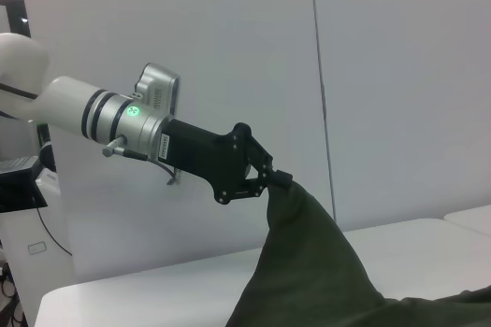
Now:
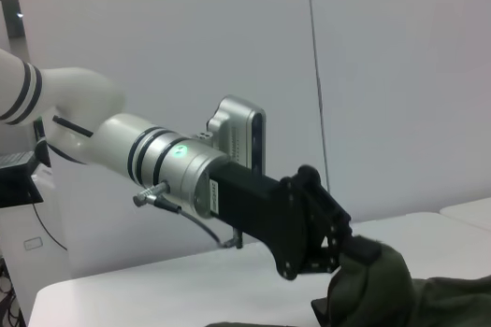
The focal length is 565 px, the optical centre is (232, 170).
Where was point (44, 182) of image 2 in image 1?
[48, 187]
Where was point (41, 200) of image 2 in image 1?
[45, 205]
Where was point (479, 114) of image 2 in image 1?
[483, 120]
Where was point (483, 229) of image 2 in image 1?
[488, 235]
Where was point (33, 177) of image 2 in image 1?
[37, 181]
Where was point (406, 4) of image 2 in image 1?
[410, 10]
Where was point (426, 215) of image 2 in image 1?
[430, 221]
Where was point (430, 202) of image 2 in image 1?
[434, 208]
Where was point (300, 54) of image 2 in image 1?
[304, 60]
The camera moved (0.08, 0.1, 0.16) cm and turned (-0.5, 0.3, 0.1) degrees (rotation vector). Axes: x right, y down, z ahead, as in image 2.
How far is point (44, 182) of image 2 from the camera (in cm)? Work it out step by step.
Same point in image 1: (48, 187)
Lens distortion: small
With the camera's turn undone = (48, 187) rotated by (0.5, -0.3, -0.1) degrees = (45, 182)
Parallax in x = 45 − 44 = 1 px, too small to triangulate
Depth by eye ≈ 165.8 cm
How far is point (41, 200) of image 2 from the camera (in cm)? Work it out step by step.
Same point in image 1: (45, 205)
Lens distortion: small
With the camera's turn undone = (45, 205) rotated by (0.5, -0.3, -0.1) degrees = (42, 200)
Parallax in x = 42 − 41 = 1 px, too small to triangulate
Depth by eye ≈ 168.3 cm
